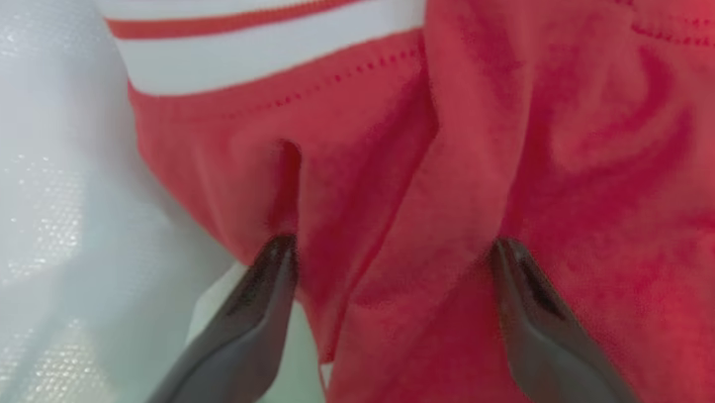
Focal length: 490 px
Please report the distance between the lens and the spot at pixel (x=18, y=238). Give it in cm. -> 11.3 centimeters from the camera.
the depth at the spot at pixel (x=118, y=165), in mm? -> The camera is 123 millimeters from the spot at pixel (x=118, y=165).
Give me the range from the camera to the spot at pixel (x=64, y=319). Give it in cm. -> Somewhere near 11.4 centimeters.
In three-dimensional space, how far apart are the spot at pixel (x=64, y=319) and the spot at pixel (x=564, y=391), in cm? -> Just about 10.9 centimeters.
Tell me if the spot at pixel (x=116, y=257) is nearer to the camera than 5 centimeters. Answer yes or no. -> No.
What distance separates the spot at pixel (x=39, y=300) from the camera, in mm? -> I'd estimate 113 millimeters.
